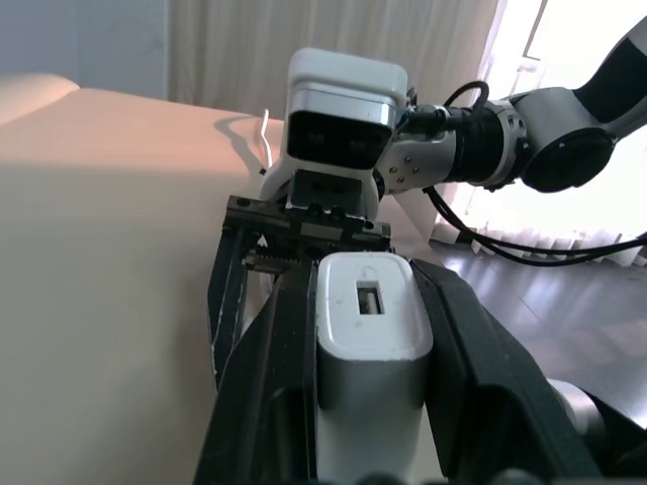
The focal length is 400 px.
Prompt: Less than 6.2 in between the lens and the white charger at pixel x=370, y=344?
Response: Yes.

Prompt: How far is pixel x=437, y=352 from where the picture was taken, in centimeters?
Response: Around 7.1 cm.

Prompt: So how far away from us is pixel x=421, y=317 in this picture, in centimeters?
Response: Around 7.9 cm.

